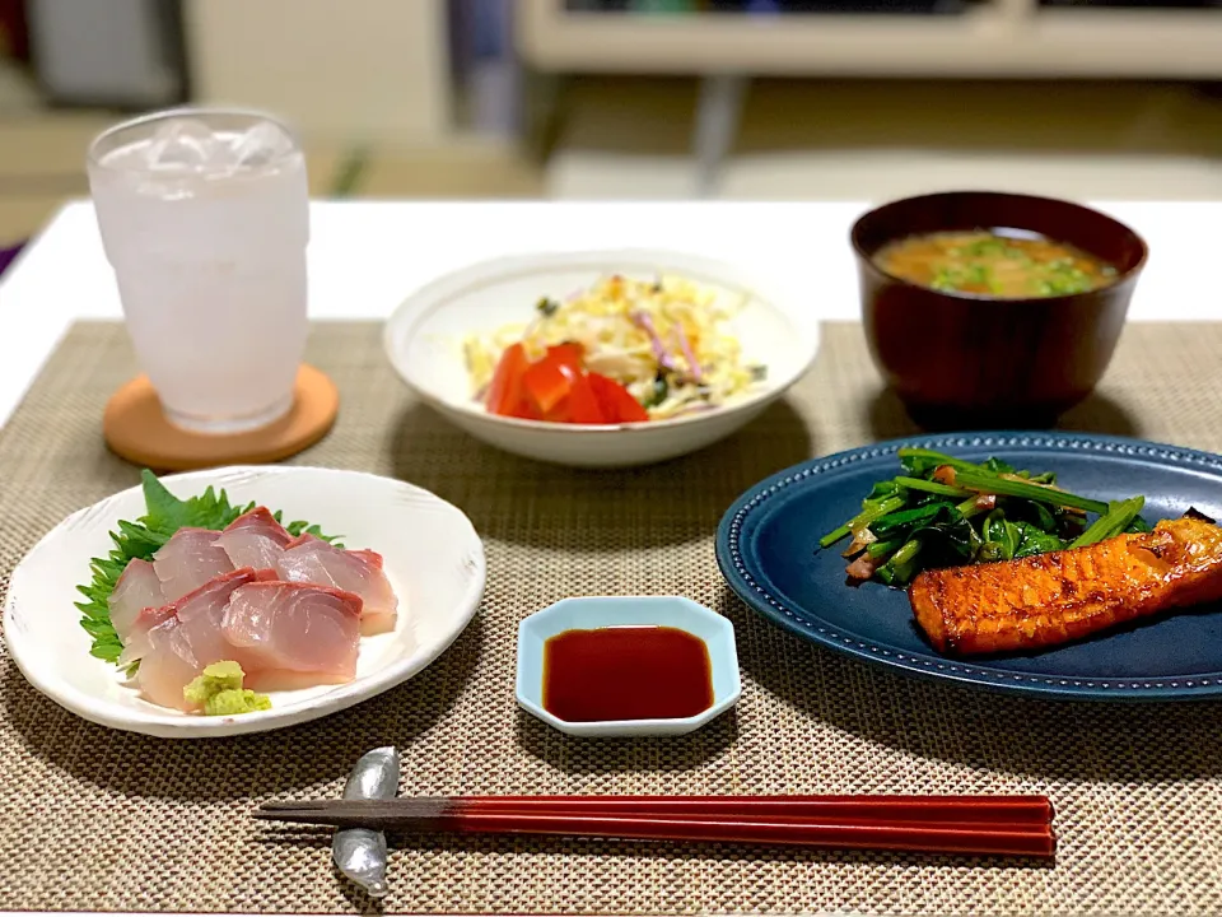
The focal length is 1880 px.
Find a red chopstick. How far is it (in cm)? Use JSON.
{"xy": [719, 822], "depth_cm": 57.6}
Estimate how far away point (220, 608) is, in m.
0.618
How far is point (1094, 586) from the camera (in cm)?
62.6
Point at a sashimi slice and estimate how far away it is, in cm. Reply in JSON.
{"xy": [185, 603], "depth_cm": 61.7}
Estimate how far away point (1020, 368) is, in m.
0.720
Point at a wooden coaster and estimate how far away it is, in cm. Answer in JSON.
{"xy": [201, 451], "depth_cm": 75.8}
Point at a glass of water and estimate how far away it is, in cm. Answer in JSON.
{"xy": [209, 259], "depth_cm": 72.6}
